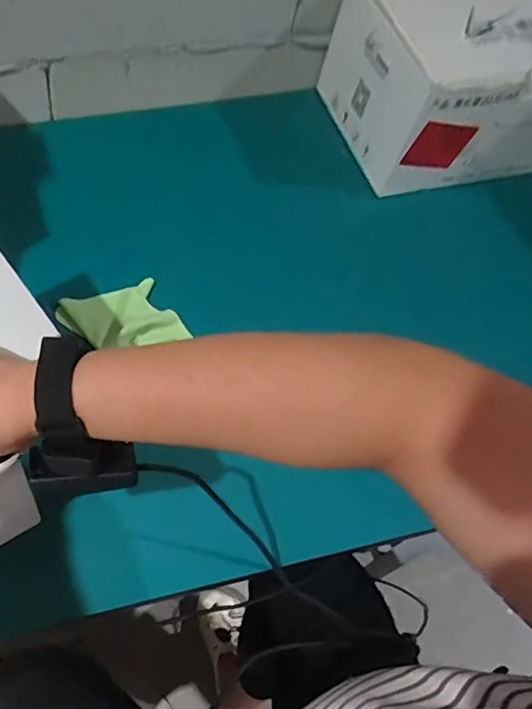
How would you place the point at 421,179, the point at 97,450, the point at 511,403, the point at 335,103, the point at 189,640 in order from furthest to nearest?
the point at 189,640
the point at 335,103
the point at 421,179
the point at 97,450
the point at 511,403

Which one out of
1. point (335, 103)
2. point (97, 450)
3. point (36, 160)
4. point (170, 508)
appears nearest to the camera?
point (97, 450)

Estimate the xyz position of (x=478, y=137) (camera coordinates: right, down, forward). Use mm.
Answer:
(210, -213, 731)

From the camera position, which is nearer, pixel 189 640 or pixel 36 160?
pixel 36 160

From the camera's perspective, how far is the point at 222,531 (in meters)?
0.457

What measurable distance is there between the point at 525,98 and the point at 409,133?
0.360 feet

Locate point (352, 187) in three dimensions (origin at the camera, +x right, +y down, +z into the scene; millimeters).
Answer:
(90, -187, 785)

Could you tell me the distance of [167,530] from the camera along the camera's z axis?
0.451 m

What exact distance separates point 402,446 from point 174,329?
0.340 m

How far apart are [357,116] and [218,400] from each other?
0.586m

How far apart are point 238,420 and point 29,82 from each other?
587 millimetres

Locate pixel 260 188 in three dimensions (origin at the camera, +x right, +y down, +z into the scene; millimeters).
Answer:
(-19, -201, 810)

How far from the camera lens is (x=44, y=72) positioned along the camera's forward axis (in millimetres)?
701

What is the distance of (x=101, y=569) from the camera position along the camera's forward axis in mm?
425

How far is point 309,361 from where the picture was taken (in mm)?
315

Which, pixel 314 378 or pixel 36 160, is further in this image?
pixel 36 160

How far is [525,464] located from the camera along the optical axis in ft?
0.903

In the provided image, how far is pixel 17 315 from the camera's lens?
399mm

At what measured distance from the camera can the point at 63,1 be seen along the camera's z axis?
0.659m

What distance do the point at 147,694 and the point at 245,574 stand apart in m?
0.741

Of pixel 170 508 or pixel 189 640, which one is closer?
pixel 170 508

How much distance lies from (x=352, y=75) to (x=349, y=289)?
0.813ft

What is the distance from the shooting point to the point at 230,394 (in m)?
0.308
